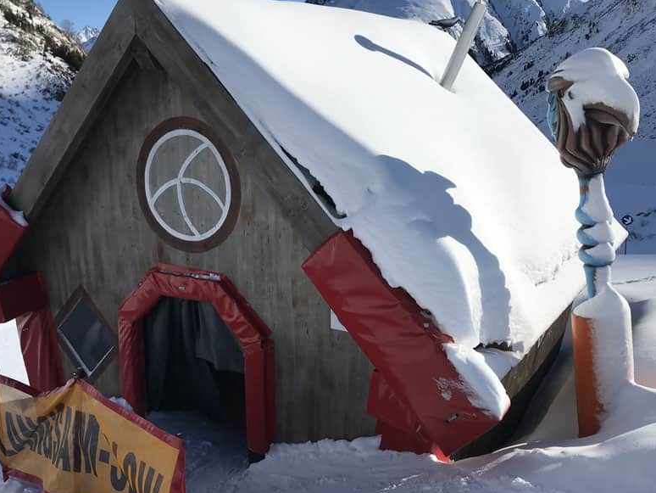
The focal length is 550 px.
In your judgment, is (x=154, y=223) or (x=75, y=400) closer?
(x=75, y=400)

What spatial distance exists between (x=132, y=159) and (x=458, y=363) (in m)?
3.31

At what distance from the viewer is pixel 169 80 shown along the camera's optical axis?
180 inches

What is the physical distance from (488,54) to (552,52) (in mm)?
26329

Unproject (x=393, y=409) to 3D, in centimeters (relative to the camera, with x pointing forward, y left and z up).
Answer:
(401, -47, -117)

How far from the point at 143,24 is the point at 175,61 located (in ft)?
1.42

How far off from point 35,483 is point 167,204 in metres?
2.41

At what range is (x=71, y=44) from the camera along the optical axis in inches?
1430

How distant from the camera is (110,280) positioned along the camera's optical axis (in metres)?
5.26

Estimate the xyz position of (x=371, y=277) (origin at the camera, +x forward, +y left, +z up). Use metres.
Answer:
(3.50, -0.27, -0.19)

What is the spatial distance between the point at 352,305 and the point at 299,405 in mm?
1389

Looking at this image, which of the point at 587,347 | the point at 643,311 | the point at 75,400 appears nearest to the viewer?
the point at 75,400

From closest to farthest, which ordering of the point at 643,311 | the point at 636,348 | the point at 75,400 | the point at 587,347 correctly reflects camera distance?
1. the point at 75,400
2. the point at 587,347
3. the point at 636,348
4. the point at 643,311

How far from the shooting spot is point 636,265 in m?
11.3

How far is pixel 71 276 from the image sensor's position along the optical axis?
548cm

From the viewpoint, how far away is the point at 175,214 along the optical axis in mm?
4749

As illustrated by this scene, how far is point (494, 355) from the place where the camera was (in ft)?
12.4

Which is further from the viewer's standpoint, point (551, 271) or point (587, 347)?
point (551, 271)

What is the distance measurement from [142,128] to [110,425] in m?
2.61

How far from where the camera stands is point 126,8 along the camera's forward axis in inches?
165

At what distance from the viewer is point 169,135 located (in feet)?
15.2

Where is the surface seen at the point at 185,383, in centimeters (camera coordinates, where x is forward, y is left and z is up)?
(595, 157, -150)

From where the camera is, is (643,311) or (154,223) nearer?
(154,223)
